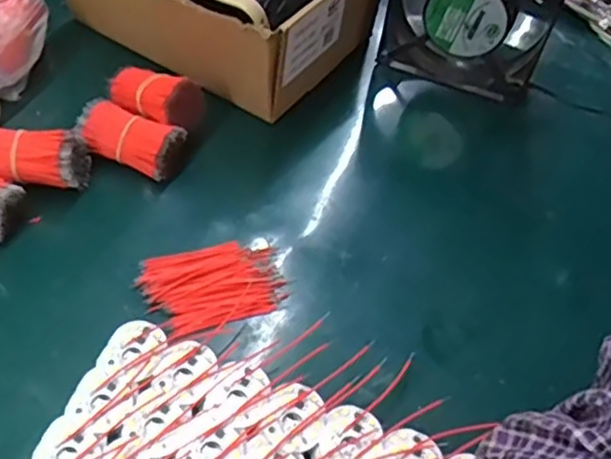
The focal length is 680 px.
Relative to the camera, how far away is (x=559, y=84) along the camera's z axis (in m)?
0.577

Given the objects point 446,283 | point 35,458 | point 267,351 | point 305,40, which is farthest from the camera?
point 305,40

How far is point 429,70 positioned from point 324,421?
32.9cm

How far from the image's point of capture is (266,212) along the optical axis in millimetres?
453

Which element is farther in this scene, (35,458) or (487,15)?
(487,15)

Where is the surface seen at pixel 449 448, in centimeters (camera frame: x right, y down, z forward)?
(7.1, 10.9, 34.6)

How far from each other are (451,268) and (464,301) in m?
0.026

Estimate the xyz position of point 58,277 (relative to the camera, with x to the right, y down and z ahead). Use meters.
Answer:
(-0.149, 0.029, 0.401)

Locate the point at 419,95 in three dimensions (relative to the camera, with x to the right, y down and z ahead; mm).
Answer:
(95, -112, 578)

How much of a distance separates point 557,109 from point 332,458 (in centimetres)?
34.4

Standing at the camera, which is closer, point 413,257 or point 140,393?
point 140,393

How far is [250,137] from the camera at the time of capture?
0.499 m

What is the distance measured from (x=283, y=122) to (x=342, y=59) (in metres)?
0.075

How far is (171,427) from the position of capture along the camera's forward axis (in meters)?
0.336

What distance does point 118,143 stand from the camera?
0.451 m

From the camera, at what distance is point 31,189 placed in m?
0.439

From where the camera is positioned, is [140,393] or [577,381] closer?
[140,393]

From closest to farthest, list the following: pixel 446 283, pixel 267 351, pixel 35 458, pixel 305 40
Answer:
pixel 35 458 → pixel 267 351 → pixel 446 283 → pixel 305 40

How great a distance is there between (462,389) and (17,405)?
0.240 m

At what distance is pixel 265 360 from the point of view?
0.372m

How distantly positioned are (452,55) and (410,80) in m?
0.043

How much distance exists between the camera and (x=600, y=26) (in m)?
0.635

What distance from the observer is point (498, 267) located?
1.445 ft
